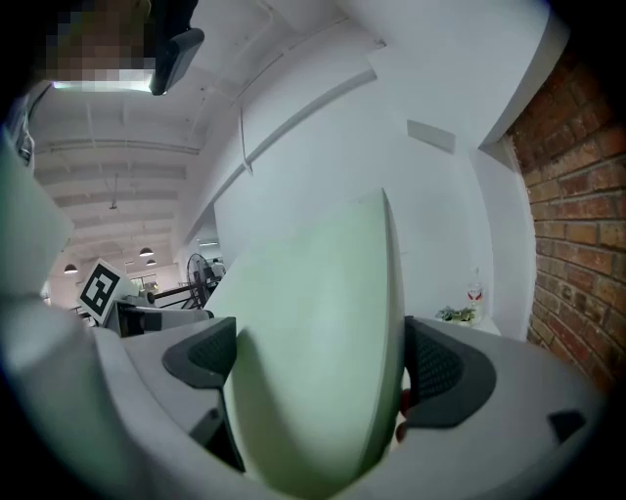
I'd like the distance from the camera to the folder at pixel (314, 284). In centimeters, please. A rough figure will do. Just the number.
9
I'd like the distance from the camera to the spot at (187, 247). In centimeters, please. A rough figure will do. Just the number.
366
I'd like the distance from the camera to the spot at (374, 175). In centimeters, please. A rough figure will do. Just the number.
72
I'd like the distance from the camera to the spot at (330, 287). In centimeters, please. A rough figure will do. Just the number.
8
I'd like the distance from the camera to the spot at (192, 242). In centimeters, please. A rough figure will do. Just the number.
356
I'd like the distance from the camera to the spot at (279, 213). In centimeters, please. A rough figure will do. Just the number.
115
